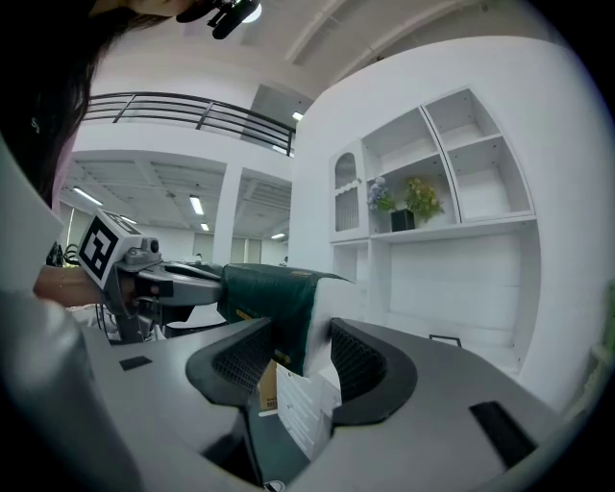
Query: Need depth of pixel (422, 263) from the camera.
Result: 66.4 cm.
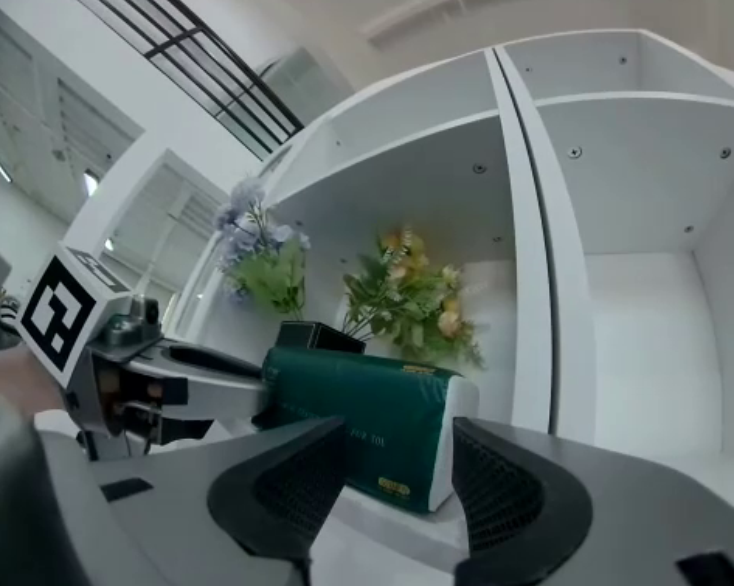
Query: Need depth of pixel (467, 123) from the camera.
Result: 18.9 cm.
